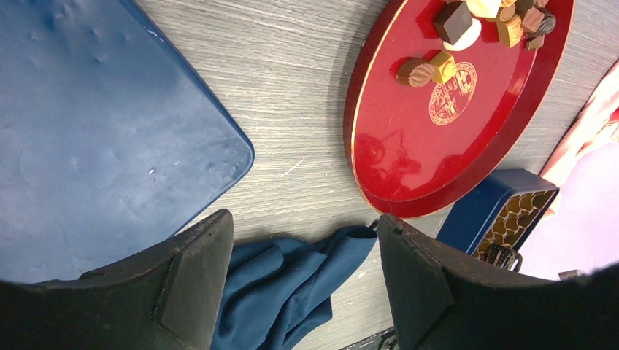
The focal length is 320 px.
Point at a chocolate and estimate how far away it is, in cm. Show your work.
Position in the image: (415, 73)
Opposite edges: (411, 86), (421, 59)
Size in the image = sqrt((421 - 411)^2 + (86 - 59)^2) = 29 px
True size: about 2.5 cm
Distance from the camera = focal length * true size / size in the image = 320 * 2.5 / 29 = 27.6 cm
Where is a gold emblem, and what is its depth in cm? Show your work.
Position in the image: (452, 94)
Opposite edges: (430, 116), (475, 72)
Size in the image = sqrt((475 - 430)^2 + (116 - 72)^2) = 63 px
True size: about 6.9 cm
Distance from the camera = focal length * true size / size in the image = 320 * 6.9 / 63 = 35.0 cm
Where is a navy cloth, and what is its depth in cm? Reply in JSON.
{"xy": [287, 273], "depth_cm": 31.3}
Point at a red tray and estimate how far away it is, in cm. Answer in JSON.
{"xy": [431, 135], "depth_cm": 36.2}
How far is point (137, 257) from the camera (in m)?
0.089
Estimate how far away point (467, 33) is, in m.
0.286
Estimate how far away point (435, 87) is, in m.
0.322
